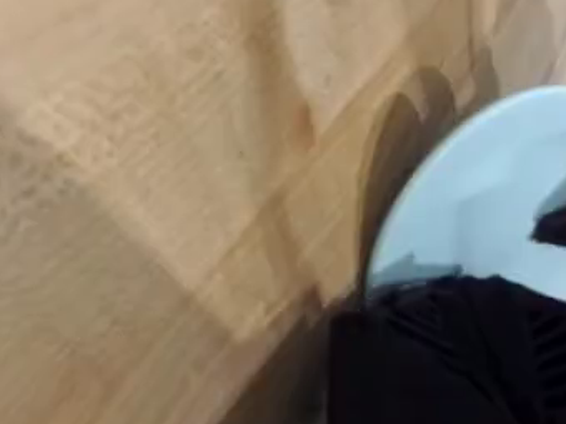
Judge whether the surface at (162, 216) lies more than 200 millimeters away from the camera.
No.

From the camera's point of view, which is nearer: the surface at (470, 236) or the surface at (205, 295)?
The surface at (205, 295).

At what distance from the camera does the surface at (546, 17) appear in mm?
Roughly 369 millimeters.

Where along the depth axis is the surface at (415, 343), counting from the camera in mm?
Roughly 149 millimeters.

